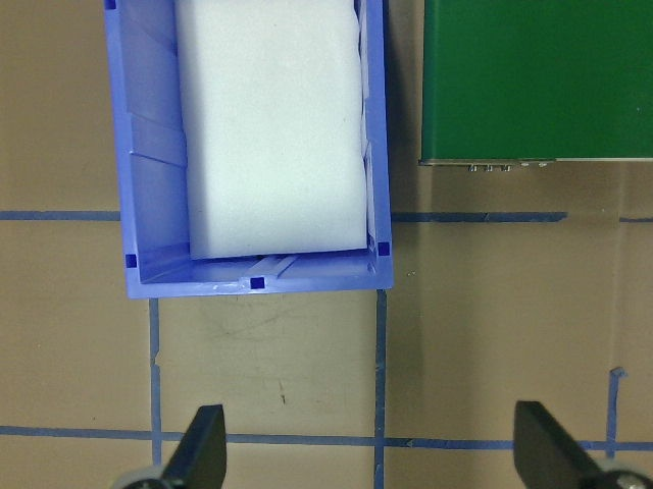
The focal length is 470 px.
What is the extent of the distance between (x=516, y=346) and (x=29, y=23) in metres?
0.61

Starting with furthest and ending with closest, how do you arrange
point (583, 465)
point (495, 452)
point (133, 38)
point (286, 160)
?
point (495, 452), point (286, 160), point (133, 38), point (583, 465)

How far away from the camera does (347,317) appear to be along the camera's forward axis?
0.49m

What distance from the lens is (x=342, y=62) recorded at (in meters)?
0.44

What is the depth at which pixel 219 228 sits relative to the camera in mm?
453

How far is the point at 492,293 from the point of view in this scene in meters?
0.48

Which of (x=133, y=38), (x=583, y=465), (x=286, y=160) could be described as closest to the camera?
(x=583, y=465)

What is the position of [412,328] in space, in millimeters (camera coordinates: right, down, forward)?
(85, 87, 490)

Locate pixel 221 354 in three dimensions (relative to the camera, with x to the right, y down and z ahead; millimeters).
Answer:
(-116, 117, 505)

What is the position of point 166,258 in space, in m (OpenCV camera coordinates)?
(-0.141, 0.011, 0.406)

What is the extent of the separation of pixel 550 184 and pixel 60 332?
0.54 m

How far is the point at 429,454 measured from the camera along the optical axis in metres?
0.50

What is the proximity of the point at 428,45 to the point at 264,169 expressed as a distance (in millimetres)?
183

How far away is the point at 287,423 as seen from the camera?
50.6 centimetres

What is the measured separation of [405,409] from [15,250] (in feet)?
1.48

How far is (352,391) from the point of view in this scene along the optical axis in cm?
49.9

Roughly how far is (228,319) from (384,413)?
0.19m

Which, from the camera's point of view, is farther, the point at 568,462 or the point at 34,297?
the point at 34,297

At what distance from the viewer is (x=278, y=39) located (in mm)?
441

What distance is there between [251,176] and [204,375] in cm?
22.2

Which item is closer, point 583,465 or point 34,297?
point 583,465

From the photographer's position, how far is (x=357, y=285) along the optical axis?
34.7 cm

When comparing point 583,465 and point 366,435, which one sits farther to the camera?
point 366,435
